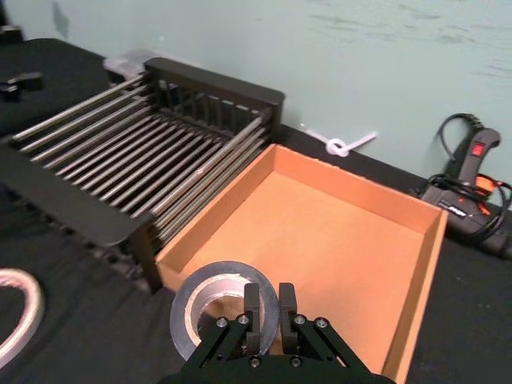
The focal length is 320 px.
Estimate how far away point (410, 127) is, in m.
0.375
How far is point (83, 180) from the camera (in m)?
0.371
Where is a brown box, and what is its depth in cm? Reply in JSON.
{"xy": [356, 243], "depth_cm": 32.4}
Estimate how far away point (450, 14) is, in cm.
29.2
